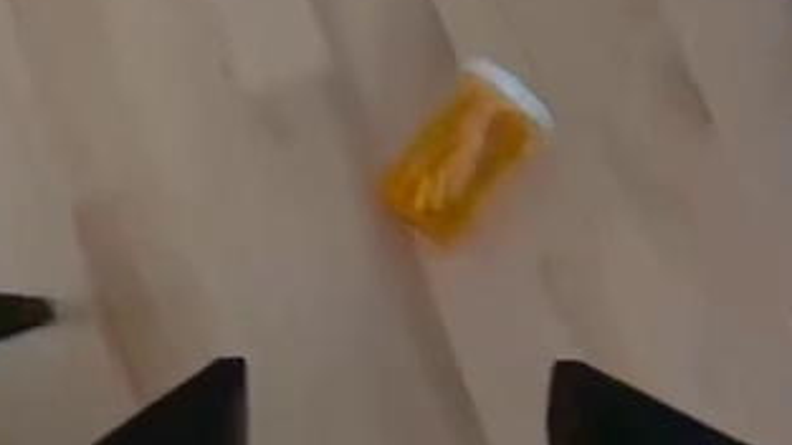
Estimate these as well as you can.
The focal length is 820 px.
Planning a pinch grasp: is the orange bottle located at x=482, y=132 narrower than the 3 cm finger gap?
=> no
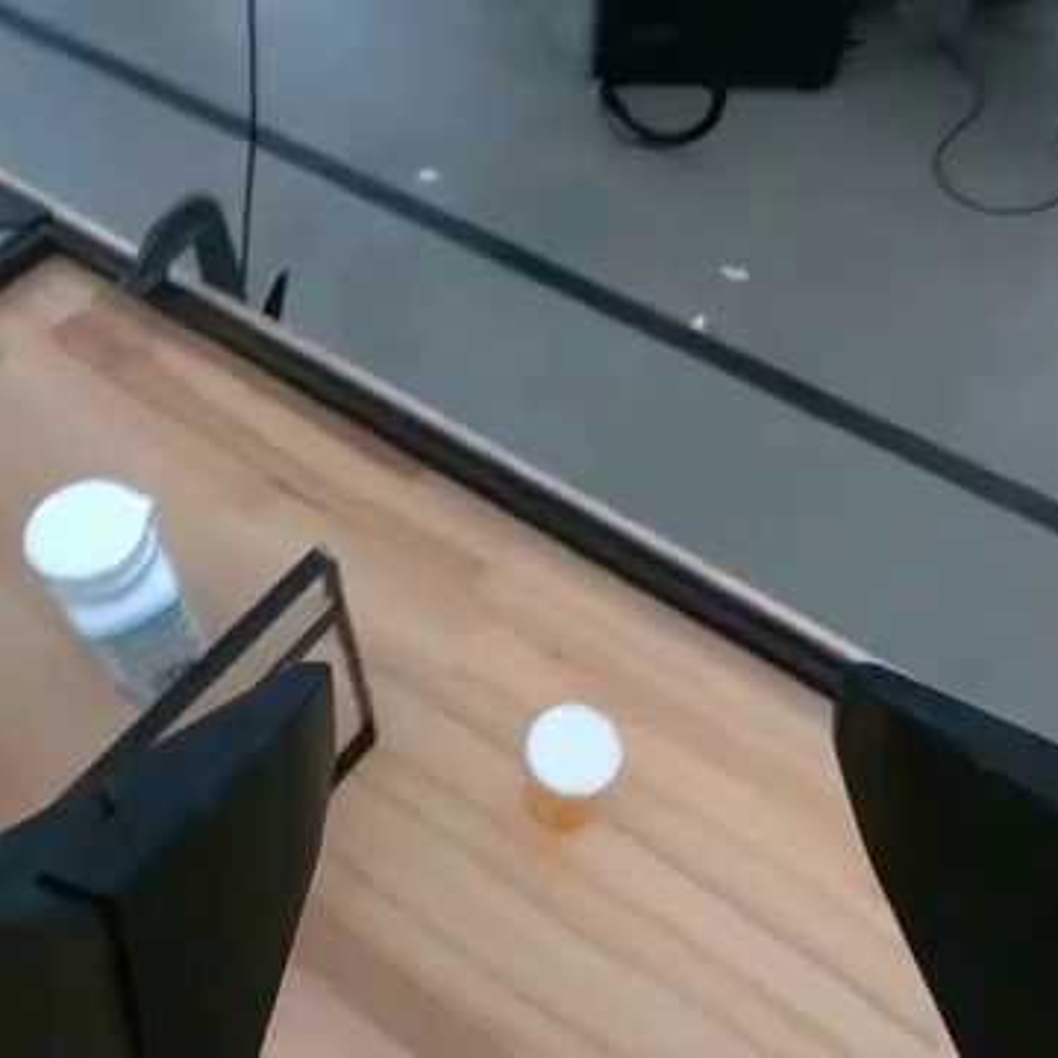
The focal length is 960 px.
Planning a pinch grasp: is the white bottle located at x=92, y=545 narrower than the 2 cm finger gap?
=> no
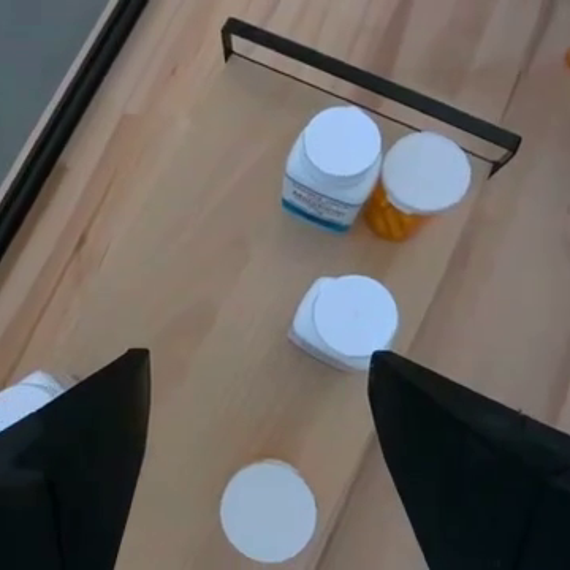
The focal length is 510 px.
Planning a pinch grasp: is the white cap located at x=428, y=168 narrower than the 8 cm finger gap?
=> yes
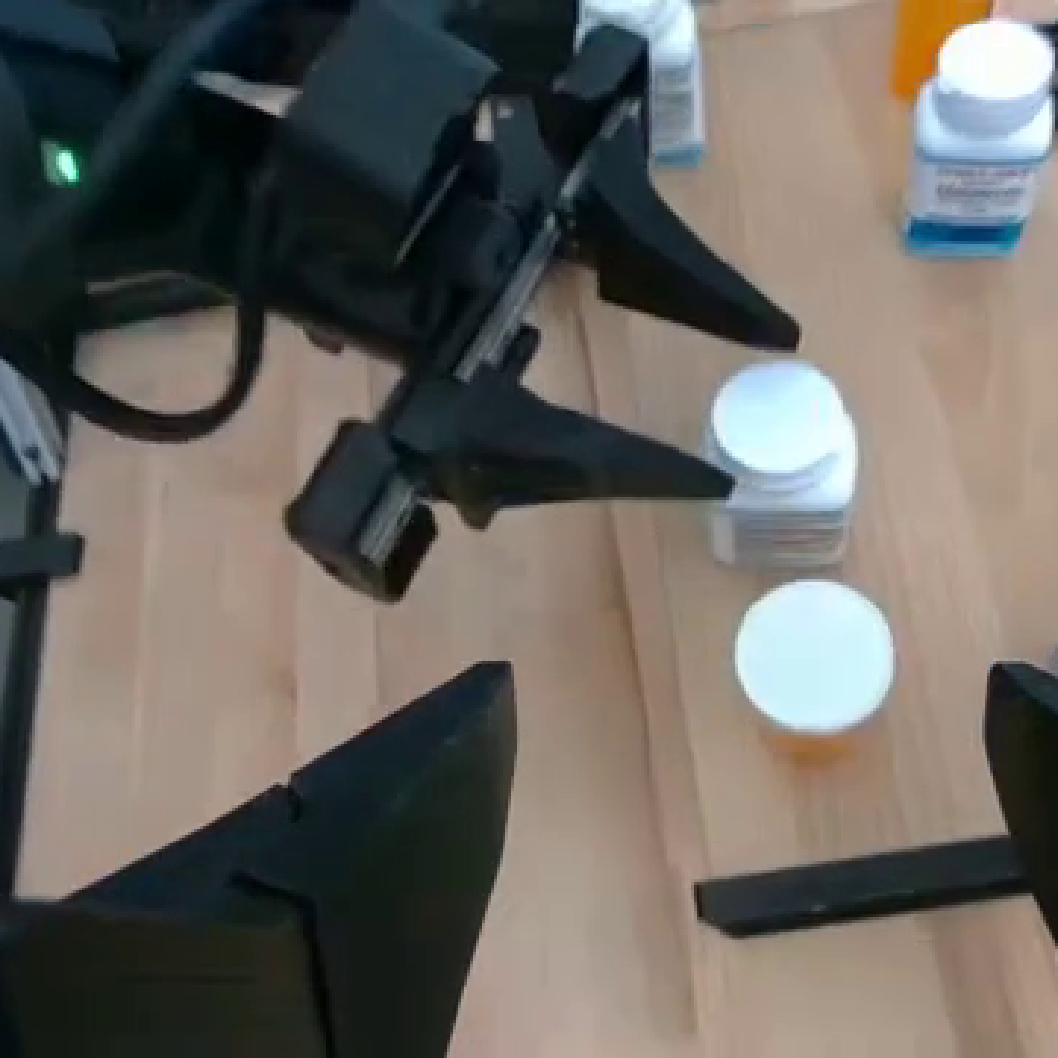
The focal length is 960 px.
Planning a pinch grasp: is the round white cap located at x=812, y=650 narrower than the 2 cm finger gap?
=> no
